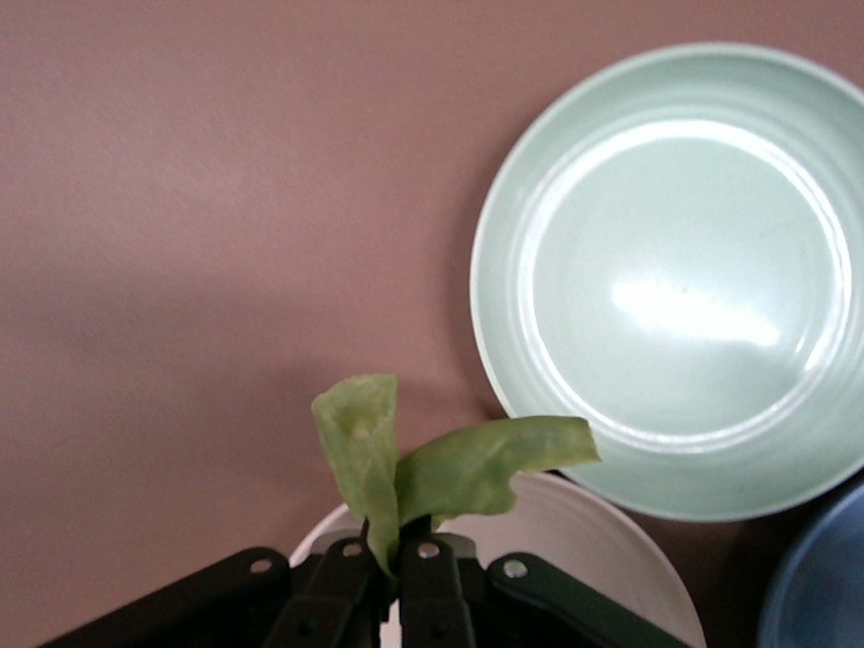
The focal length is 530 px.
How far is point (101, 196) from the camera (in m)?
0.250
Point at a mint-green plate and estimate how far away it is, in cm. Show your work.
Pixel: (667, 293)
Endpoints: (667, 49), (667, 516)
Size in pixels = 516 - 49 = 467 px
True size ≈ 19.4 cm
Distance = focal length · true size / size in pixels = 530 · 19.4 / 467 = 22.0 cm
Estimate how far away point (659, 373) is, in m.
0.239
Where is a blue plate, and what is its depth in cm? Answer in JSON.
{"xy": [814, 608], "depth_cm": 24.3}
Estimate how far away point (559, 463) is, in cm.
14.8
